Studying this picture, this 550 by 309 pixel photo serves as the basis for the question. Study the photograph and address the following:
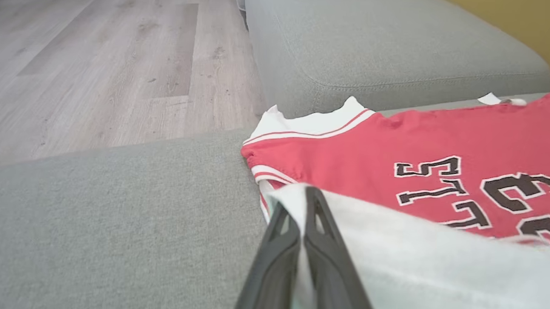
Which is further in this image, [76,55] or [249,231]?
[76,55]

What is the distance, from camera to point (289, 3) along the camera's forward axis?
31.66 inches

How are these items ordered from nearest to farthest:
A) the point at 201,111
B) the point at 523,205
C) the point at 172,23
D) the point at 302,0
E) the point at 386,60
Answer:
the point at 523,205 < the point at 386,60 < the point at 302,0 < the point at 201,111 < the point at 172,23

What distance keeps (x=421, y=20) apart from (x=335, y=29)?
0.675 ft

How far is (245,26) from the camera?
1.687 m

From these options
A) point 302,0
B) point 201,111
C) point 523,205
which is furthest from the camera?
point 201,111

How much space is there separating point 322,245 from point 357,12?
0.732 metres

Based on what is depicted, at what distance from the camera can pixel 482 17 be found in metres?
0.781

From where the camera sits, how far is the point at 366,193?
0.244 metres

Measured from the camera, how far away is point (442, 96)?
51.8 cm

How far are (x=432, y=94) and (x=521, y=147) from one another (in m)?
0.251

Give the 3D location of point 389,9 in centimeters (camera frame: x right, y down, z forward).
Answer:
(27.2, -34.6, 70.1)

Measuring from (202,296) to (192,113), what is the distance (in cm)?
92.5

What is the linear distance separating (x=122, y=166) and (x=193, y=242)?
140mm

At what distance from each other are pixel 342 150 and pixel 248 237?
0.130 meters

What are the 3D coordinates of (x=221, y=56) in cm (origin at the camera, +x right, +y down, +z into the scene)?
(-24.2, -44.8, 140.9)

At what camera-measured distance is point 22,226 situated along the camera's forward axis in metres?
0.254

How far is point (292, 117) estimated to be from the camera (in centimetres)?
57.3

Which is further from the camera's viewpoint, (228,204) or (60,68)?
(60,68)

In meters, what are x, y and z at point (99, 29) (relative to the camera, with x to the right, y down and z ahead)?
(-0.948, -0.675, 1.700)

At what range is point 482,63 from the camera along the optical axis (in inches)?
21.07

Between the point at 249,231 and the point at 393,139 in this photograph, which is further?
the point at 393,139

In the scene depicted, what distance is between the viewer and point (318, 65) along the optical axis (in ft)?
1.777
